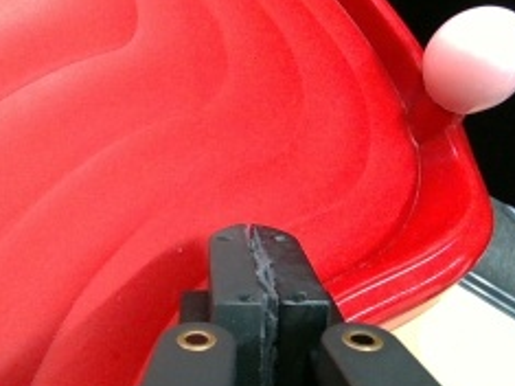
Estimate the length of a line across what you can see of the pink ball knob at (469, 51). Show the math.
Actual size ≈ 3.0 cm
Edges: (443, 25), (511, 93)
Apparent size = √((511 − 443)² + (93 − 25)²) = 96 px
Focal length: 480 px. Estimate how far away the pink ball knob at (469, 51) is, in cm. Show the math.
Distance from the camera = focal length × actual size / apparent size = 480 × 3.0 / 96 = 15.0 cm
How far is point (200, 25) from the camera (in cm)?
12.9
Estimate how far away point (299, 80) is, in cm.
14.6
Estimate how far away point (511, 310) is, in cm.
130.5
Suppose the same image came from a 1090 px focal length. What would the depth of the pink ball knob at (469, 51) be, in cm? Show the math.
Distance from the camera = focal length × actual size / apparent size = 1090 × 3.0 / 96 = 34.1 cm
